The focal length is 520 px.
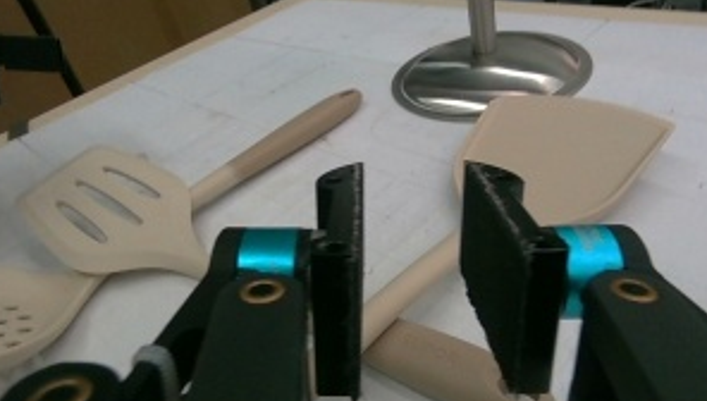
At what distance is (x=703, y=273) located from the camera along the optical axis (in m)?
0.209

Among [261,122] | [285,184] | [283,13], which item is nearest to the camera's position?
[285,184]

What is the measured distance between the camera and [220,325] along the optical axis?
0.208ft

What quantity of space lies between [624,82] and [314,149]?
0.212 metres

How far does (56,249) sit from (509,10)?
1.389ft

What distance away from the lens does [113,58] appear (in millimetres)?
1855

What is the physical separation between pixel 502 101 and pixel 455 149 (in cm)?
4.0

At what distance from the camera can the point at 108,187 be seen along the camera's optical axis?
30.8 cm

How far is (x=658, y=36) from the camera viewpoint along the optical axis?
0.376m

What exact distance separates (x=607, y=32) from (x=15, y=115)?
6.124 ft

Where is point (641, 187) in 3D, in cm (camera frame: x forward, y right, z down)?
(25.6, 14.4, -0.7)

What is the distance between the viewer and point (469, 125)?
0.340 meters

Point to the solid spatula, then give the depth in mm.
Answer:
(557, 153), 268 mm

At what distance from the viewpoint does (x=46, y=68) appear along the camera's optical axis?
1.132 feet

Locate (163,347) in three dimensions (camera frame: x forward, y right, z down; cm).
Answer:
(6.9, -2.5, 1.9)

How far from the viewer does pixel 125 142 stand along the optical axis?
0.444 m

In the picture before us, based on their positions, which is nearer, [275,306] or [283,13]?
[275,306]

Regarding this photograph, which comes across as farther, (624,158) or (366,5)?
(366,5)
